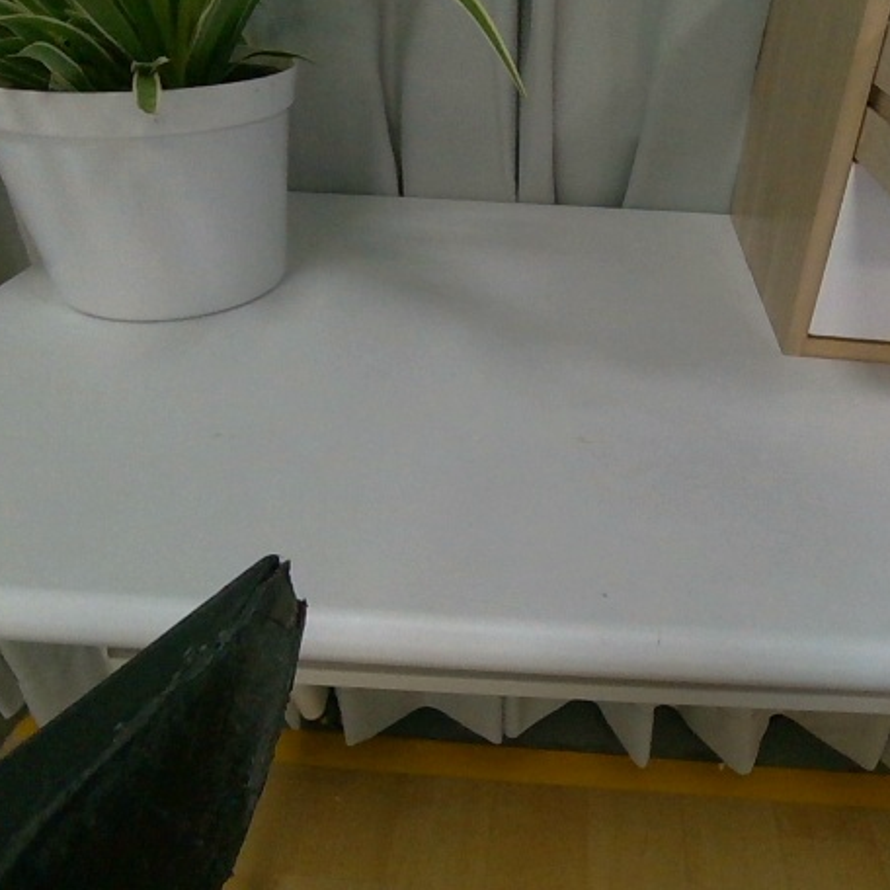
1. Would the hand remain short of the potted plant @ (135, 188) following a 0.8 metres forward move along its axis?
No
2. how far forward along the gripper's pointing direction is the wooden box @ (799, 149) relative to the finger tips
40.2 centimetres.
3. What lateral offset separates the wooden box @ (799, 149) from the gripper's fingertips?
Estimate: 14.7 centimetres to the right.
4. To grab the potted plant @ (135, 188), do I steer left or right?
From what I can see, left.
